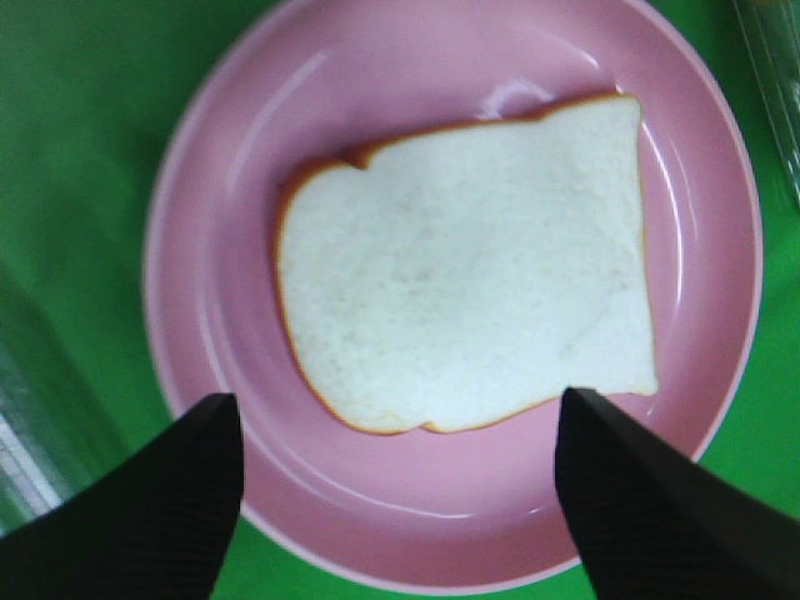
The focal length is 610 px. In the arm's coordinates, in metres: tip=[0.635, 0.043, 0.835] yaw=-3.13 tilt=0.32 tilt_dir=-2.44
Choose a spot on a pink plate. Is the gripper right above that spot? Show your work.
Pink plate: at (418, 511)
Spot straight below the gripper: (331, 331)
Error right in the picture ≈ 0.034 m
Error up in the picture ≈ -0.073 m
Picture right, in the arm's axes = (cos(yaw), sin(yaw)) = (cos(-3.13), sin(-3.13)) = (-1.000, -0.012)
Picture up, in the arm's axes = (-sin(yaw), cos(yaw)) = (0.012, -1.000)
Move = error right × picture right + error up × picture up = 0.034 × (-1.000, -0.012) + (-0.073) × (0.012, -1.000) = (-0.035, 0.073) m
New position = tip + move = (0.635, 0.043) + (-0.035, 0.073) = (0.600, 0.116) m
Distance to move = √((-0.035)² + 0.073²) = 0.081 m
Lined up (within 0.02 m)? 0.081 ≥ 0.02, so no
